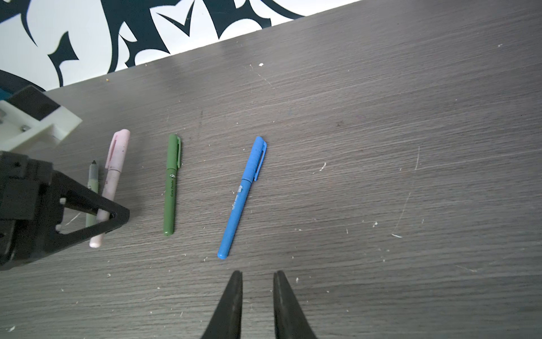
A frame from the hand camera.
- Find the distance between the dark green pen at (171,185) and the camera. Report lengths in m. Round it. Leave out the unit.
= 0.24
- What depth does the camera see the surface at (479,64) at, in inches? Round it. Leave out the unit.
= 9
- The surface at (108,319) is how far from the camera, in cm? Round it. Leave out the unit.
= 20
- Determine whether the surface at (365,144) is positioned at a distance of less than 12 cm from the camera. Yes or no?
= No
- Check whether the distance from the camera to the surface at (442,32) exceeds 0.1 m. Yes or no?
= Yes
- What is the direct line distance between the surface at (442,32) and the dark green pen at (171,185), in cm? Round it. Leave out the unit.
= 42
